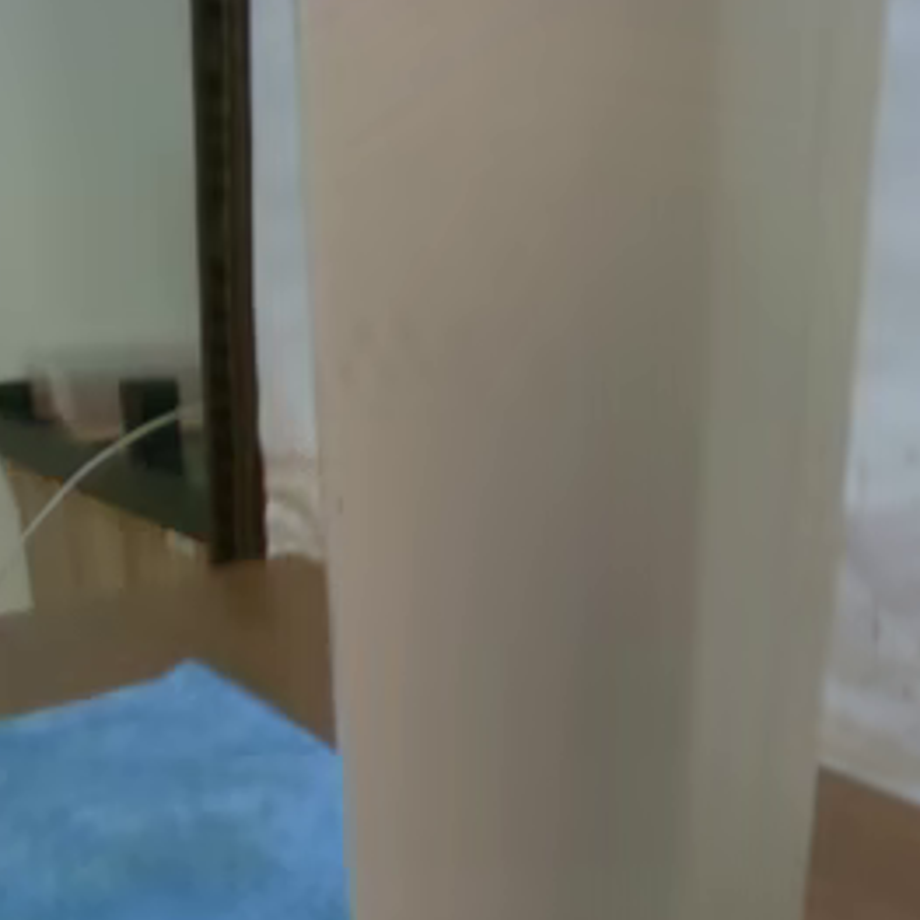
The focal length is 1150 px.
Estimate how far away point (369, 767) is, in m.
0.064
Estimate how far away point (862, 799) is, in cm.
57.4
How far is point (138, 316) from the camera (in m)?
1.674
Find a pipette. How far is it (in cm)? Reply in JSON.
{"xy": [585, 568], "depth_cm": 5.6}
